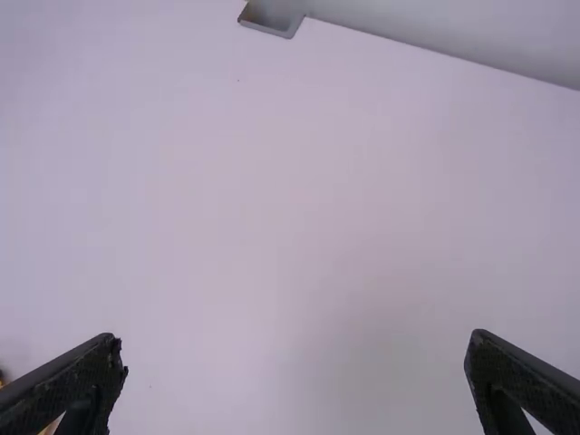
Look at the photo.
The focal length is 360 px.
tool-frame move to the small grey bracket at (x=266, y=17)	3 cm left; 10 cm up; 35 cm forward
